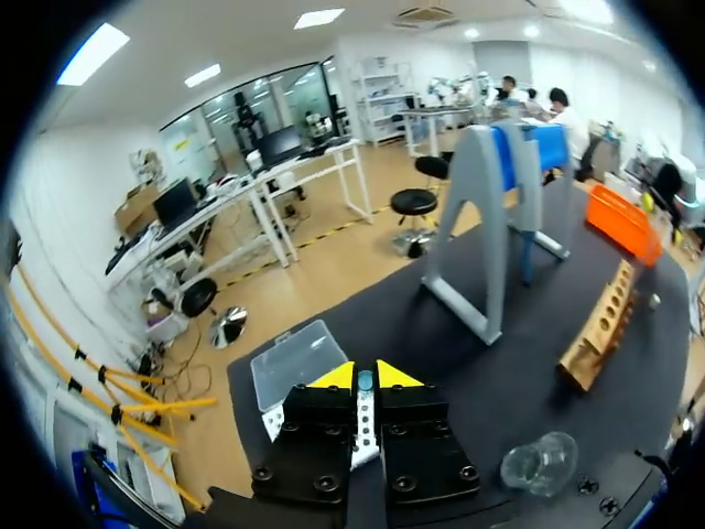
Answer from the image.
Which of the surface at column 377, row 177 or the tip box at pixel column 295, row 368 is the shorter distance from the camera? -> The tip box at pixel column 295, row 368 is closer.
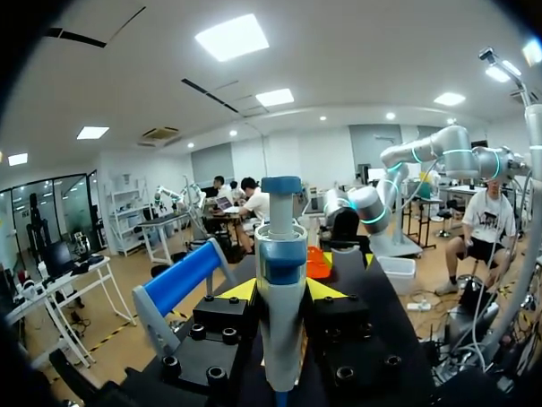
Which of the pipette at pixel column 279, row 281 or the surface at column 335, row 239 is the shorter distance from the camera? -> The pipette at pixel column 279, row 281 is closer.
